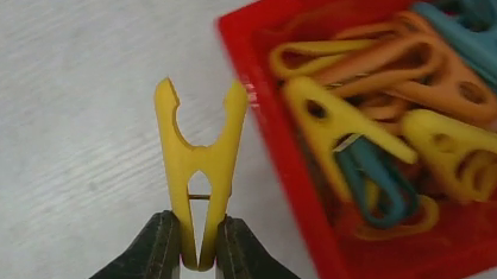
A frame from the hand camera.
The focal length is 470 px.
| the blue clip at (360, 158) real width | 2.0 cm |
| est. length of the blue clip at (360, 158) | 3.5 cm |
| farther target (the blue clip at (360, 158), the yellow clip at (186, 158)) | The blue clip |
